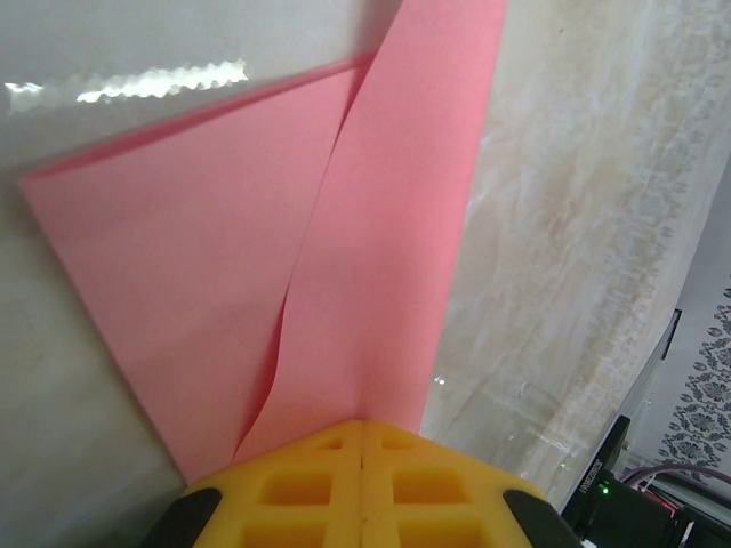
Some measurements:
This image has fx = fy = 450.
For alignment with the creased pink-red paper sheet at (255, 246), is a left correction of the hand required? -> Yep
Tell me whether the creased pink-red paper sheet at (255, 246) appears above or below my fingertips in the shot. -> Above
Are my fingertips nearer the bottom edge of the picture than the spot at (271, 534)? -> Nope
